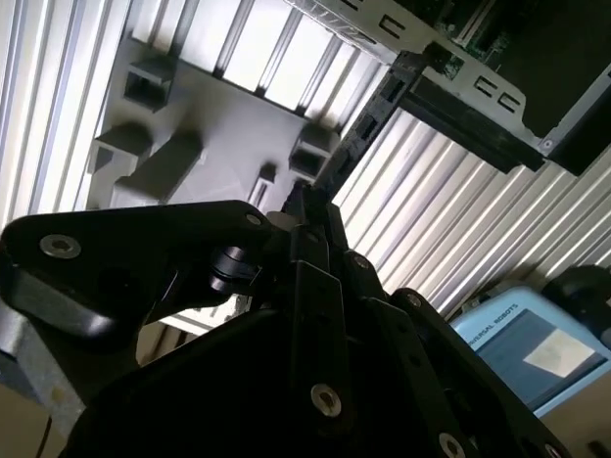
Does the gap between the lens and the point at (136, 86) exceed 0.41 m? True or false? false
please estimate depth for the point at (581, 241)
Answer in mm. 428 mm
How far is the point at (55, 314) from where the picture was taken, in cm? 6.3 cm
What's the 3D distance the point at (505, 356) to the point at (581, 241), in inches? 6.1 in
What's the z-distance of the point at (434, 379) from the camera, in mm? 78 mm
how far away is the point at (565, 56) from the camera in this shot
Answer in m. 0.234 m
